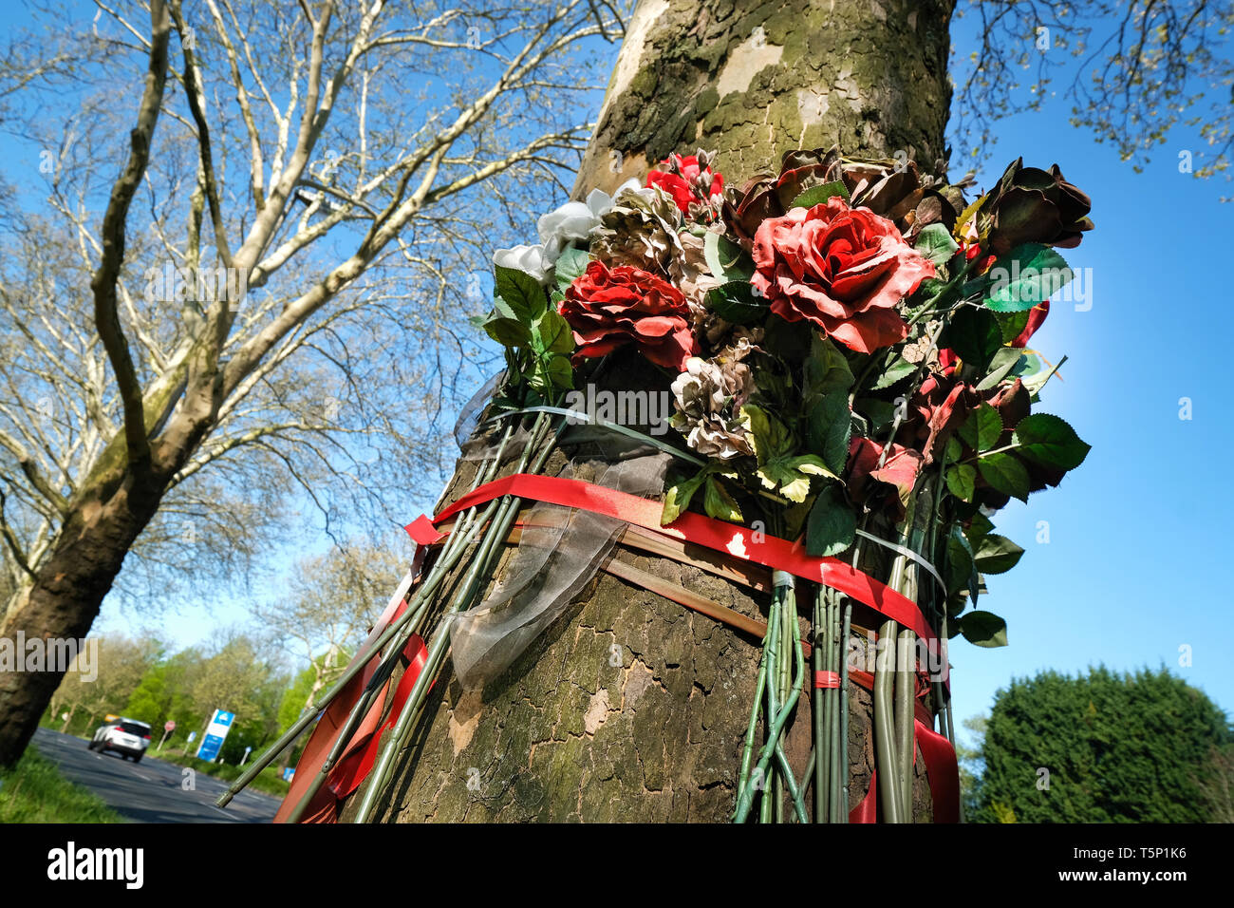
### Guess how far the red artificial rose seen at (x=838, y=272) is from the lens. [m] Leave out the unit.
0.55

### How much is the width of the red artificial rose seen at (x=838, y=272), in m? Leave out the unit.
0.11

